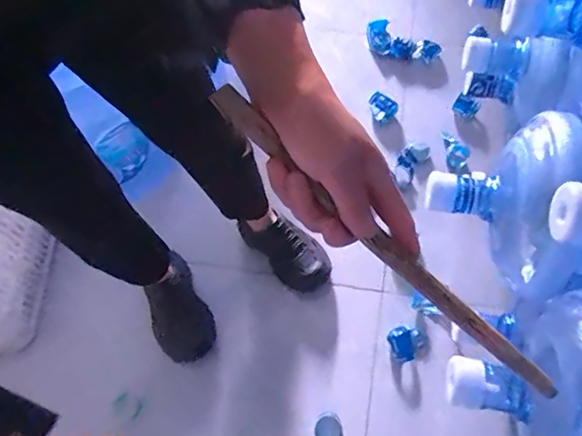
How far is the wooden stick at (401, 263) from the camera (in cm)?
35.5
